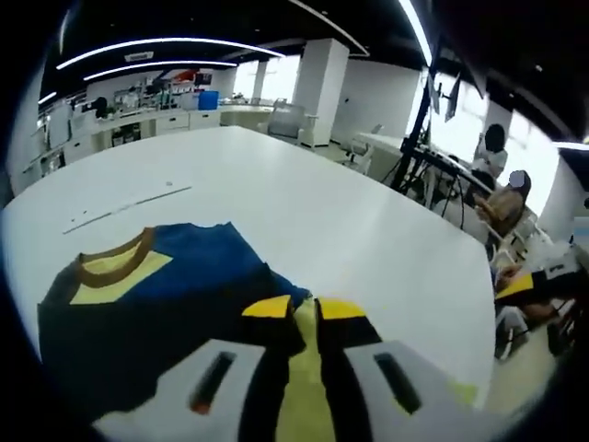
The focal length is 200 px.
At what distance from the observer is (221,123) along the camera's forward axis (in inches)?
88.40

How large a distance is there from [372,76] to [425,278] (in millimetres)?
4812

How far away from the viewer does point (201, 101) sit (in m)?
1.798

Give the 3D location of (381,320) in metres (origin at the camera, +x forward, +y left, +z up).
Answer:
(0.170, -0.082, -0.106)

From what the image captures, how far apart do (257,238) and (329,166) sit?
37.6 cm

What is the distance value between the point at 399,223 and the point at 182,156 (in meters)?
0.564

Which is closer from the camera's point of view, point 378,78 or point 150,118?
point 150,118

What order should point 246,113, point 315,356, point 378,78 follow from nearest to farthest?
point 315,356 < point 246,113 < point 378,78

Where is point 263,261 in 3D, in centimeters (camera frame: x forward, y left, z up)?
(21.3, 4.3, -4.8)

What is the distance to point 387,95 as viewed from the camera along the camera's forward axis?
3.387m

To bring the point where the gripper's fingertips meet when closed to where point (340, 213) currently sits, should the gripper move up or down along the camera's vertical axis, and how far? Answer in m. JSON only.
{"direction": "up", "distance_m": 0.059}

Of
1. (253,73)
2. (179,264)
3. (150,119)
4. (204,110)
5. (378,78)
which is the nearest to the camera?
(179,264)

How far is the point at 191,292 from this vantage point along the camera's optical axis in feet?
0.509

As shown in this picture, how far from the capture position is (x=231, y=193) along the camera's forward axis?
1.064 ft

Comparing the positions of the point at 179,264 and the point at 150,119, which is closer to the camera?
the point at 179,264

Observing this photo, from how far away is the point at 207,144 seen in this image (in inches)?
22.32

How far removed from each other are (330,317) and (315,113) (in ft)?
13.305

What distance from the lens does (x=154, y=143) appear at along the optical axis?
1.764 ft

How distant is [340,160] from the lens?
3.372m

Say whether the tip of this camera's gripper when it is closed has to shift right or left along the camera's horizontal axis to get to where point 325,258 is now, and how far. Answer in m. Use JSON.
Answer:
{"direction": "right", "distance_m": 0.031}

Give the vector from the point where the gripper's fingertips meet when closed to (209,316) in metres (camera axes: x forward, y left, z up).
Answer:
(0.018, 0.079, -0.036)

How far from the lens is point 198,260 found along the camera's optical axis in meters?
0.188

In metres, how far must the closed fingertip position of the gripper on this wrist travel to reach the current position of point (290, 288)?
0.058

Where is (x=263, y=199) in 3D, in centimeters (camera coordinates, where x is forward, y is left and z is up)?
(32.9, 6.6, 3.2)

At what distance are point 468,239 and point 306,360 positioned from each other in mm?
484

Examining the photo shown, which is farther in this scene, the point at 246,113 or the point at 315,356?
the point at 246,113

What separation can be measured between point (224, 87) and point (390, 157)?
5900 millimetres
